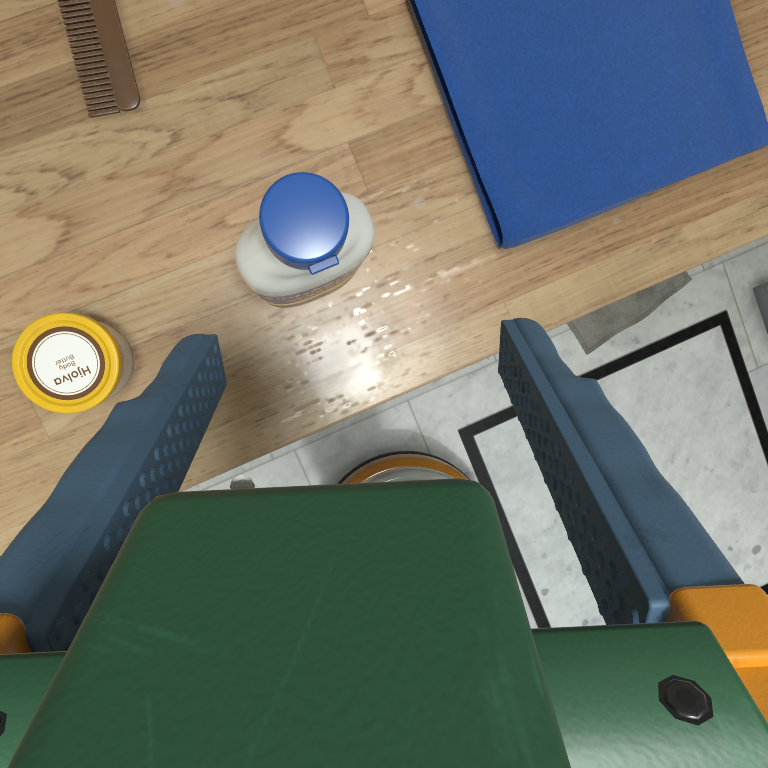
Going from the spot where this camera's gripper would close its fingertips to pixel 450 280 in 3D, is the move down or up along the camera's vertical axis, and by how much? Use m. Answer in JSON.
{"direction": "up", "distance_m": 0.077}

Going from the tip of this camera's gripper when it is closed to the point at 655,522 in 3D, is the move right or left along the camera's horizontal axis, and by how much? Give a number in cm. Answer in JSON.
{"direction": "right", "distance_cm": 4.9}

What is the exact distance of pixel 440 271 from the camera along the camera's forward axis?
477 mm

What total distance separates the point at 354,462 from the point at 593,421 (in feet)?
4.29

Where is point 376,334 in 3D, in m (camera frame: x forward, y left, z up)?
(0.474, 0.006, 0.041)

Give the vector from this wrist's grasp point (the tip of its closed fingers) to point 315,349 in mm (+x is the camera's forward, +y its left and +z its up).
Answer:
(300, 49, 19)

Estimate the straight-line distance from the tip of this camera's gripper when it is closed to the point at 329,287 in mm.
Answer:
221

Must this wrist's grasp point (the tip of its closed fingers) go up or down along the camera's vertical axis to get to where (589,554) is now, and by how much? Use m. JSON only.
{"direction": "down", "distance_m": 0.038}

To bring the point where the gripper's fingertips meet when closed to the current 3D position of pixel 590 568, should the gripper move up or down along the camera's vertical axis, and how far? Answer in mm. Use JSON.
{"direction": "down", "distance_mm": 41}

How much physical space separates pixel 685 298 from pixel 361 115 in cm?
129.9

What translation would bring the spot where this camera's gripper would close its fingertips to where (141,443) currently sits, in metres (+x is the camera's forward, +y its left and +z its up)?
(-0.052, 0.042, -0.021)

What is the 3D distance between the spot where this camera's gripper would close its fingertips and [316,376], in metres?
0.31

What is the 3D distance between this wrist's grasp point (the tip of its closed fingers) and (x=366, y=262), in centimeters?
31.3

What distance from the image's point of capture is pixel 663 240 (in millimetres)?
500

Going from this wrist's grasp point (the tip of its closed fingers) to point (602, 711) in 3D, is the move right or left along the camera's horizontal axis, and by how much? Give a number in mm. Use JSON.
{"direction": "right", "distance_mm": 27}

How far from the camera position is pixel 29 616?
0.08 m

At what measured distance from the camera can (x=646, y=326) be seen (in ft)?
4.84

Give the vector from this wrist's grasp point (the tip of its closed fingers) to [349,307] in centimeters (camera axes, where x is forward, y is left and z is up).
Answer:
(30.1, 2.1, 5.3)

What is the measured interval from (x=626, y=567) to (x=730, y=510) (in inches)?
68.75

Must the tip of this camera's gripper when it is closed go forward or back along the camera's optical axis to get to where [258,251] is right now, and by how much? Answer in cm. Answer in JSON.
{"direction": "forward", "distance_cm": 12.2}
